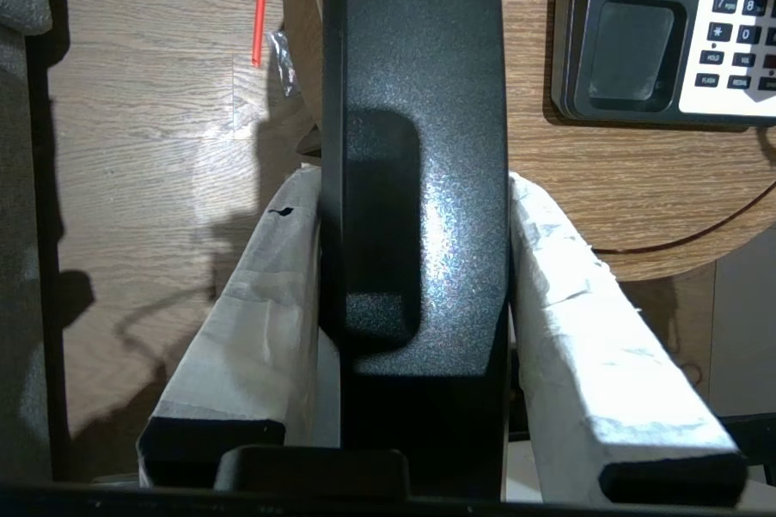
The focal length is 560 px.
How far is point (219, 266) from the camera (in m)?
0.882
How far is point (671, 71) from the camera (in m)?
0.310
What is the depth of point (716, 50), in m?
0.308
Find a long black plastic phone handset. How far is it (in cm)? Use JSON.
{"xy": [410, 114], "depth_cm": 9.7}
